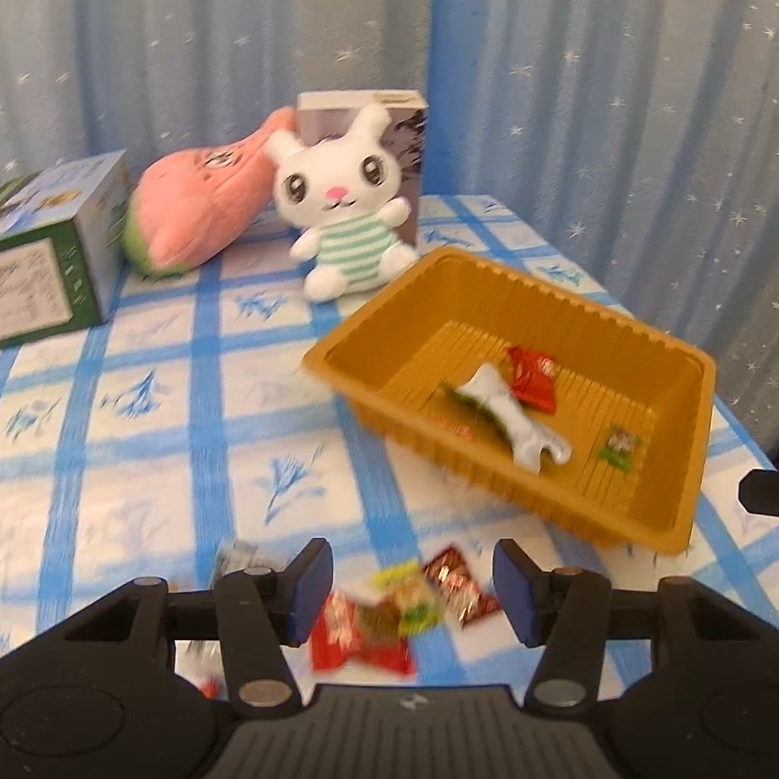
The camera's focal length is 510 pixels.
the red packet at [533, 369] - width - 3 centimeters
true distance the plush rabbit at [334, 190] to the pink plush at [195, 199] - 16 centimeters
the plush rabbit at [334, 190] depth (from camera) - 42 centimeters
